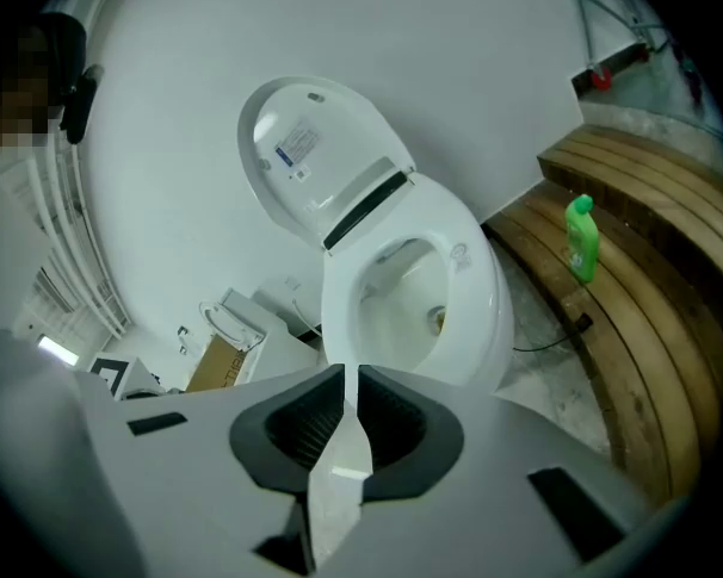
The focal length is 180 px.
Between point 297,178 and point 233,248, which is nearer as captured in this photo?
point 297,178

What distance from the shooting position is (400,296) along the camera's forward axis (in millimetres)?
559

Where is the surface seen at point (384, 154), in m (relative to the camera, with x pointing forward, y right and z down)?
(0.413, 0.066, -0.360)

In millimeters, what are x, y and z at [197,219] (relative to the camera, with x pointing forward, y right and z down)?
(688, -845, -355)

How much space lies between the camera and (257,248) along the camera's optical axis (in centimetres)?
79.7

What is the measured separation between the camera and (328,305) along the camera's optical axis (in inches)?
17.66

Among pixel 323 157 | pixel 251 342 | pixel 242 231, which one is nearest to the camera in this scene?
pixel 323 157

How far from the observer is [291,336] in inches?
41.57

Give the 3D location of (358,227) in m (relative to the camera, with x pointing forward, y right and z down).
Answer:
(0.458, -0.007, -0.163)

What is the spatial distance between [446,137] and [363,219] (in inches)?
16.21

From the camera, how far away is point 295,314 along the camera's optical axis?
114.1cm

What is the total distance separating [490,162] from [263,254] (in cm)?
104.6

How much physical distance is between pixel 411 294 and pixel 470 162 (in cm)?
50.4

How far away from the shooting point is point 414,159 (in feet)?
1.66

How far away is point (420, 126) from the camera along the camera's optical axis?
0.43m

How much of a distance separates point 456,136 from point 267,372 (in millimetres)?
1300

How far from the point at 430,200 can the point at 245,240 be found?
830 mm

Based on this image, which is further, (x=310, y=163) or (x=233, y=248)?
(x=233, y=248)

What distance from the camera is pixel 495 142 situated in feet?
1.40

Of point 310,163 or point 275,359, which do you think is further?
point 275,359

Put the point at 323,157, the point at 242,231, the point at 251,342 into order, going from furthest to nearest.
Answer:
the point at 251,342 > the point at 242,231 > the point at 323,157

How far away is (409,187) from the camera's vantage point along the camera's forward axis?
388 mm

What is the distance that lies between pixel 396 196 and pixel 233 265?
949mm
